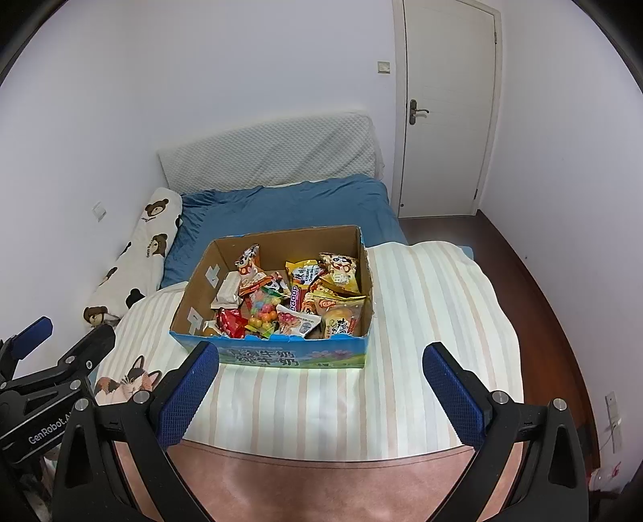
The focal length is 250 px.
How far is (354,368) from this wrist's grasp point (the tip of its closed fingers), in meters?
0.293

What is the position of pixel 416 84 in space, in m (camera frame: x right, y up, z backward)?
(0.657, 1.249, -1.207)

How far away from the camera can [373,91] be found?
4.171 ft

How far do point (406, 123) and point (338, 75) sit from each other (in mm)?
572

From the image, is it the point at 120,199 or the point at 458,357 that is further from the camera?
the point at 120,199

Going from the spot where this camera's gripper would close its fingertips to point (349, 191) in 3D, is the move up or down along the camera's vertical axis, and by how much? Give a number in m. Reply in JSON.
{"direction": "up", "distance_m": 0.513}

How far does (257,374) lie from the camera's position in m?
0.401

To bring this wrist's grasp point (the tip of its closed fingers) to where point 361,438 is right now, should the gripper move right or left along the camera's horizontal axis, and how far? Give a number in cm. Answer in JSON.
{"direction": "right", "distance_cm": 6.4}

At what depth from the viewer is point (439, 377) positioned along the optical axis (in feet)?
0.290

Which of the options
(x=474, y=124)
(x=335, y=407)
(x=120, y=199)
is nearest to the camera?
(x=335, y=407)

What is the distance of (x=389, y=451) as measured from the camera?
286mm

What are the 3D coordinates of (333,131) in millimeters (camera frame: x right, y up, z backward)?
(98, 894, -1409)

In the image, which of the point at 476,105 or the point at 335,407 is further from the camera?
the point at 476,105

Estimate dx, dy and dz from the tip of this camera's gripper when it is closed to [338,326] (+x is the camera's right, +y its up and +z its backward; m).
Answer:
(0.032, -0.054, -0.273)

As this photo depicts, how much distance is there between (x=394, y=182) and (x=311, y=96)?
90.8 cm

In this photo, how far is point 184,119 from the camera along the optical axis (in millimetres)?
1263

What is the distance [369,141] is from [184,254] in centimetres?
133.0

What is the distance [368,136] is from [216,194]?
3.587 feet

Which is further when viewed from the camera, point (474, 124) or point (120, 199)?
point (474, 124)

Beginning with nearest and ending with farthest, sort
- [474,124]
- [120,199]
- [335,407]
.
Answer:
[335,407] < [120,199] < [474,124]

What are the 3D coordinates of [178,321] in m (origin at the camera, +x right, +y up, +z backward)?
(-0.253, -0.090, -0.394)

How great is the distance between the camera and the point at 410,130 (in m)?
1.466

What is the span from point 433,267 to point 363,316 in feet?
0.688

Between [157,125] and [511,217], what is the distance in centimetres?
273.0

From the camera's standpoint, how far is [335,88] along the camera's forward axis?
1253 millimetres

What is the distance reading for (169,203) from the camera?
4.262ft

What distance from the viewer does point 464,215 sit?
6.538ft
